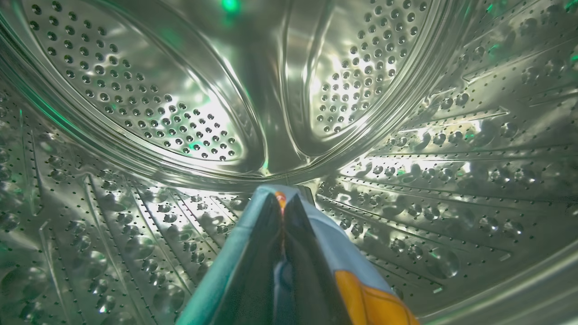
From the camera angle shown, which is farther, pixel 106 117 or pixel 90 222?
pixel 106 117

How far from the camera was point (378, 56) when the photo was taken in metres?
0.288

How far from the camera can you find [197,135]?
12.94 inches

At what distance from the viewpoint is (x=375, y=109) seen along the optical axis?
1.075 feet

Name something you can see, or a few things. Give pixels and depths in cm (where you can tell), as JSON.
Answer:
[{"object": "steel drum", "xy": [134, 98], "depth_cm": 28.3}, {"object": "light-blue garment", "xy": [221, 271]}]

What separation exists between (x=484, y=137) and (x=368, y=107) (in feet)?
0.486

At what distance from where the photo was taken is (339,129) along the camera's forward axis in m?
0.346

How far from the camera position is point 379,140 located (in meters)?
0.334

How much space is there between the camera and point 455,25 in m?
0.252

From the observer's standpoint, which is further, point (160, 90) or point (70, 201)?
point (160, 90)

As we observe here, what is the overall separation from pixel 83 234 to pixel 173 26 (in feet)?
0.766

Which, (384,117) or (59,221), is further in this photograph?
(384,117)

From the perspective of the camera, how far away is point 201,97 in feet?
0.946

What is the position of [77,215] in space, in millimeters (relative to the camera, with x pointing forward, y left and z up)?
(220, 219, -55)

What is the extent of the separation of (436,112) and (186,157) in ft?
1.166

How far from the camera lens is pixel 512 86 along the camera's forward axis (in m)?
0.194

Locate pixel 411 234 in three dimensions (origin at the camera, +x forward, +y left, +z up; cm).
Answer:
(23.1, -12.7, -7.5)
